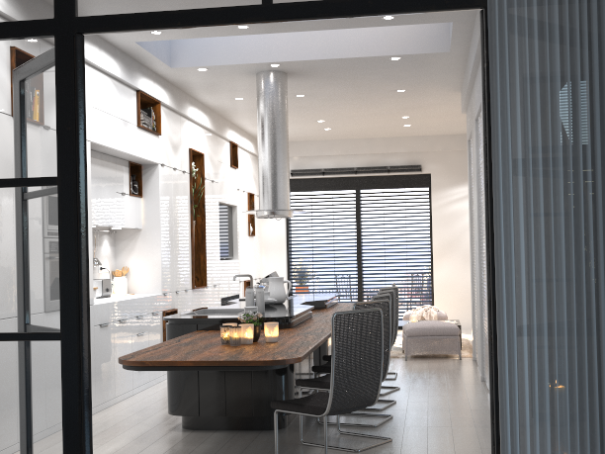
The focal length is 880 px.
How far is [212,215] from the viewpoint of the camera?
1199cm

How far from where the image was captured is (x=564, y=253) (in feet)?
7.94

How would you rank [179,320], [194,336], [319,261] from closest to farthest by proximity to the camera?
[194,336]
[179,320]
[319,261]

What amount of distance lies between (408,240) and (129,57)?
25.8ft

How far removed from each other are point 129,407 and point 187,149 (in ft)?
12.8

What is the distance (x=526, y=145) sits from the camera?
2436 millimetres

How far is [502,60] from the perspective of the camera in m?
2.46

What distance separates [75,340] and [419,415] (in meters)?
4.81

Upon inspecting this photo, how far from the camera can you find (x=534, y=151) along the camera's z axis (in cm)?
244

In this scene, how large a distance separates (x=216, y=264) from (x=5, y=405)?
30.3 ft

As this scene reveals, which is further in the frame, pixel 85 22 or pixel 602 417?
pixel 85 22

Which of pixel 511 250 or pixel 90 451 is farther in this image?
pixel 90 451

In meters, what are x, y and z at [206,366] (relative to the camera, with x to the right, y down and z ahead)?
(-0.52, 0.75, 4.72)

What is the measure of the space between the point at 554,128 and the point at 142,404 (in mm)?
6348

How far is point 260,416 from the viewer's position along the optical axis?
6726 mm

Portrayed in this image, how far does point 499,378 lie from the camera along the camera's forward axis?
2.44 m

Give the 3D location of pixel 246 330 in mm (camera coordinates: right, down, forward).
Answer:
(-351, 653, 5493)

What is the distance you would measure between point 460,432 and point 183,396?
2103 mm

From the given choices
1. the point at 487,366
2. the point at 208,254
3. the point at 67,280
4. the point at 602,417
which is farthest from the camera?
the point at 208,254

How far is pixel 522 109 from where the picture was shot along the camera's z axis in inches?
96.5

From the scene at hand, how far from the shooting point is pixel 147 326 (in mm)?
9119

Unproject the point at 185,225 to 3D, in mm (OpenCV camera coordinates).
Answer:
(-1426, -23, 10655)

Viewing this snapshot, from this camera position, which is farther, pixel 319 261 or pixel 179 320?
pixel 319 261
